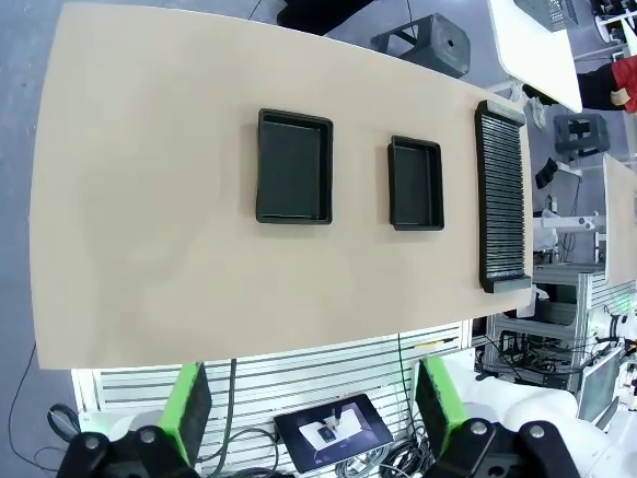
### Answer this for the image: the surface at (120, 139) closer to the camera than the surface at (558, 316)? Return a boolean.
True

### Guess how far the surface at (391, 359) is from the lens. (Unit: centimetres)
95.9

### I'd like the distance from the camera to the surface at (439, 93). (Unit: centimetres)
86.0

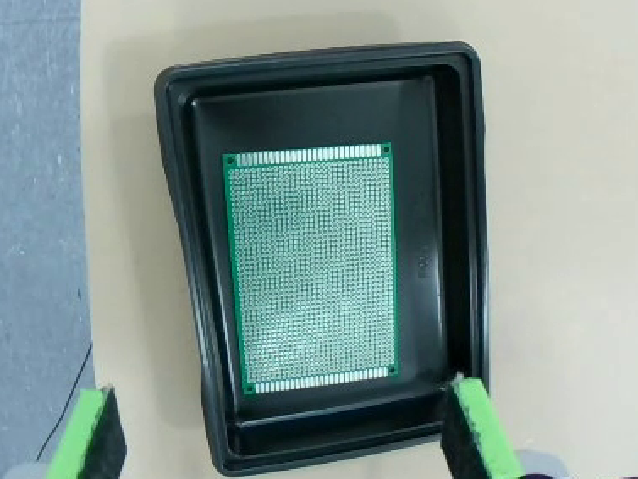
### Answer this for the image: the surface at (317, 398) closer to the camera than the surface at (205, 381)? Return a boolean.
False

### Guess how far the surface at (261, 178) is from the lens. (Unit: centimetres)
27.4

### I'd like the distance from the camera to the surface at (107, 241). (Unit: centimetres)
26.9

